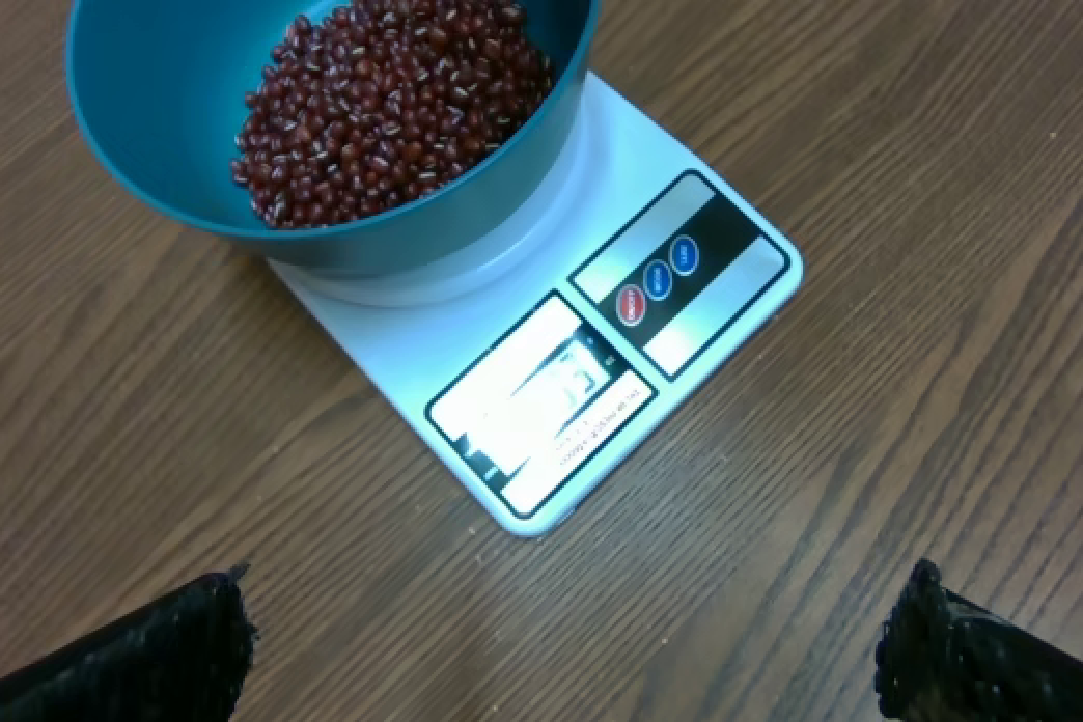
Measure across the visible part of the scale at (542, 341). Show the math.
Physical size: about 15.1 cm
Edge pixels: (398, 411), (683, 147)
Size in pixels = sqrt((683 - 398)^2 + (411 - 147)^2) = 388 px
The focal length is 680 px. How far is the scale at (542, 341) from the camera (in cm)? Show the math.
Distance = focal length * physical size / size in pixels = 680 * 15.1 / 388 = 26.5 cm
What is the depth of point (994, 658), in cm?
7.5
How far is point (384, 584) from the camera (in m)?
0.25
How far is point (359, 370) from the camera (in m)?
0.28
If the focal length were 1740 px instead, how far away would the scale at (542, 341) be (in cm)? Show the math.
Distance = focal length * physical size / size in pixels = 1740 * 15.1 / 388 = 67.7 cm
